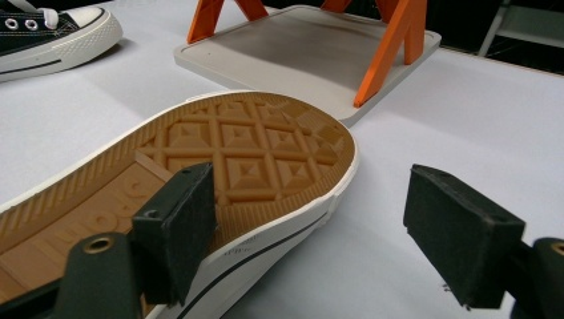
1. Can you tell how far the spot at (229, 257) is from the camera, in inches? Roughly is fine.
about 4 inches
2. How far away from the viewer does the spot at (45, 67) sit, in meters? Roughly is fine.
about 0.33 meters
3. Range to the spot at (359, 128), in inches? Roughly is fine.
about 10 inches
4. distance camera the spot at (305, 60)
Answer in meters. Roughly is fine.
about 0.32 meters
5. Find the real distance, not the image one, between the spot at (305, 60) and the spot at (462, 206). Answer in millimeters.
about 281 millimeters
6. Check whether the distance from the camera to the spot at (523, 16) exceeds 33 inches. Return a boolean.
true
